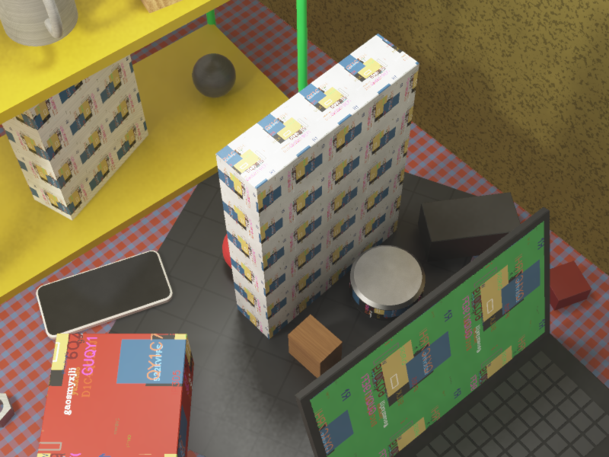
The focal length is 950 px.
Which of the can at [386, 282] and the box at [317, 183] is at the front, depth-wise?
the box

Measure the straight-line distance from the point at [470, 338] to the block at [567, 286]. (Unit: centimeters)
18.5 centimetres

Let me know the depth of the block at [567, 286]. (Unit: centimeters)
107.9 centimetres

